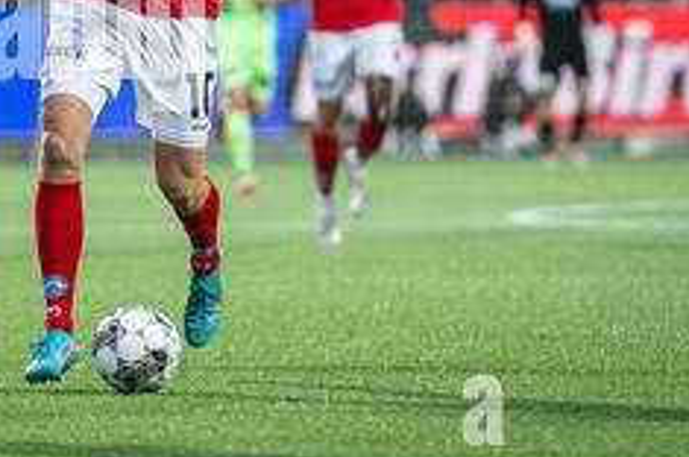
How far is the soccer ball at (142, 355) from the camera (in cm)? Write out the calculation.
Edges: (90, 349), (182, 349)
Physical span ≈ 29.1 cm
Span in pixels = 182 − 90 = 92 px
Focal length ≈ 2800 px
Depth = focal length × physical span / span in pixels = 2800 × 29.1 / 92 = 885.7 cm
